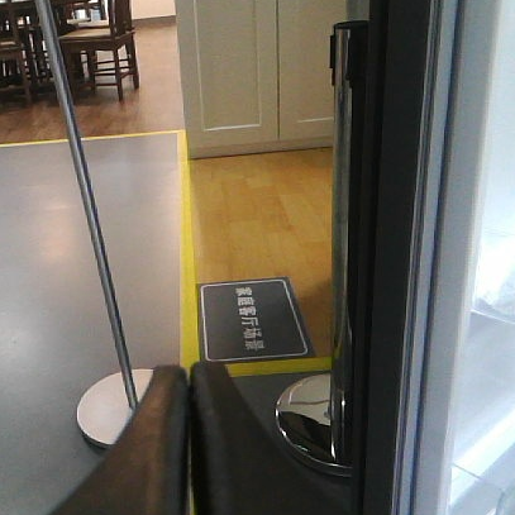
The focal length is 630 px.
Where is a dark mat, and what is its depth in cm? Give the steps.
Position in the image: (252, 316)
Edge pixels: (200, 324), (298, 317)
Span in the image = sqrt((298 - 200)^2 + (324 - 317)^2) = 98 px
Actual span ≈ 29.0 cm
Distance = focal length * actual span / span in the image = 630 * 29.0 / 98 = 186.4 cm
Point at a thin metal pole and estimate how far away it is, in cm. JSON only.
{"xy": [93, 225], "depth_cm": 124.7}
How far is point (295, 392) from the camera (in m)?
1.47
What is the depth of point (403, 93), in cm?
50.9
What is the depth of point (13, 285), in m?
2.18
